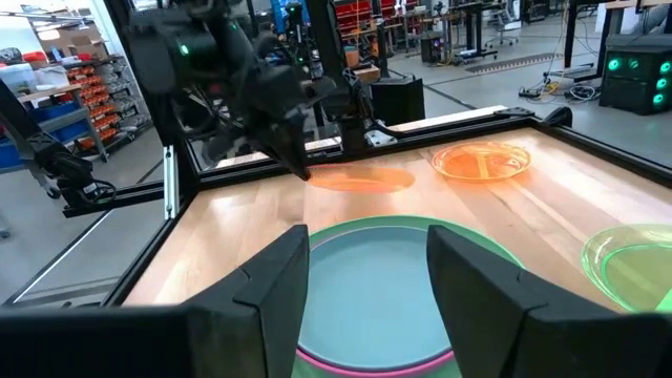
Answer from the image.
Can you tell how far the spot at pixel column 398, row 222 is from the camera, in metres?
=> Around 0.396 metres.
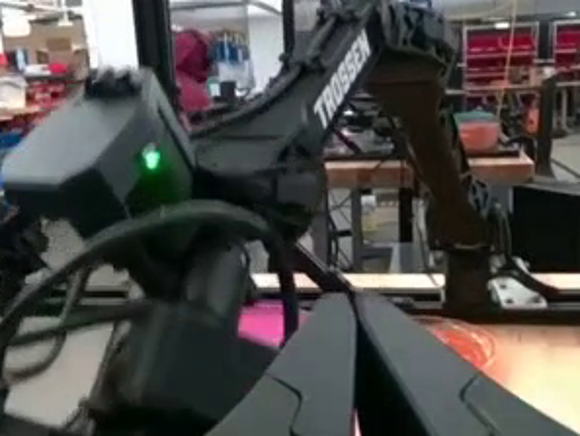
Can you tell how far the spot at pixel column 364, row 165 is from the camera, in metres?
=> Around 2.080 metres.
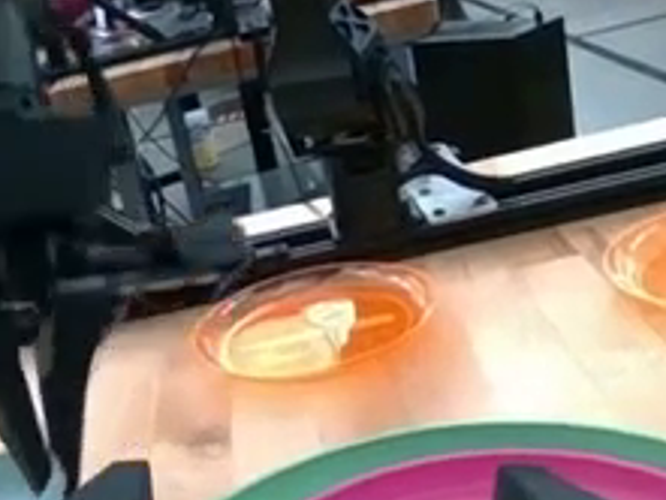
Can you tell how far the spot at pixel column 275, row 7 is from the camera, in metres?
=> Around 0.643 metres.
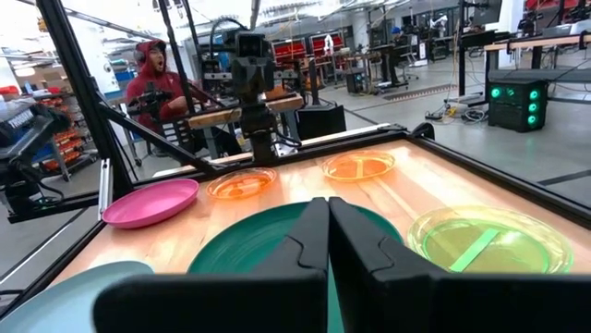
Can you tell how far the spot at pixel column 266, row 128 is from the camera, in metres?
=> Around 0.735 metres.
